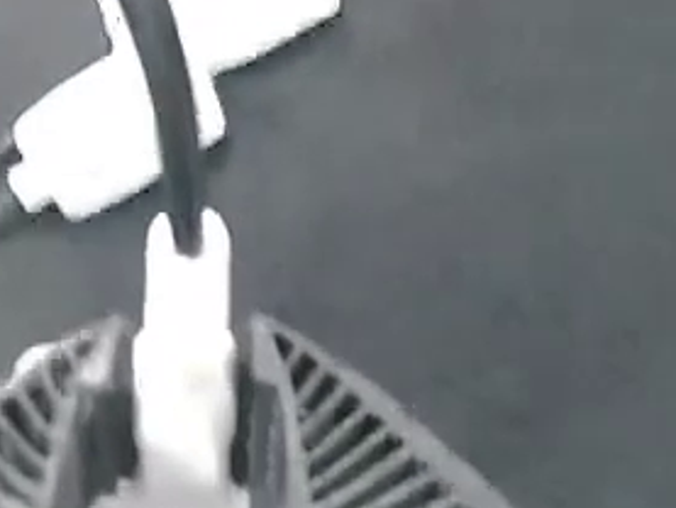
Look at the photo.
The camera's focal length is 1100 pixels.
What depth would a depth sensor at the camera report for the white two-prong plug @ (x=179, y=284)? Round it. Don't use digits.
Twelve centimetres
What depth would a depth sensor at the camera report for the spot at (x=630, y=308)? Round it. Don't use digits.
Twenty-four centimetres
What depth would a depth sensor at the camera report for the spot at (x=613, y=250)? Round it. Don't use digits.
Twenty-four centimetres
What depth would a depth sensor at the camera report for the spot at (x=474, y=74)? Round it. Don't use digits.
Twenty-seven centimetres
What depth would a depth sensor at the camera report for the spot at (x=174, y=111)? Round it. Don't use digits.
Eleven centimetres
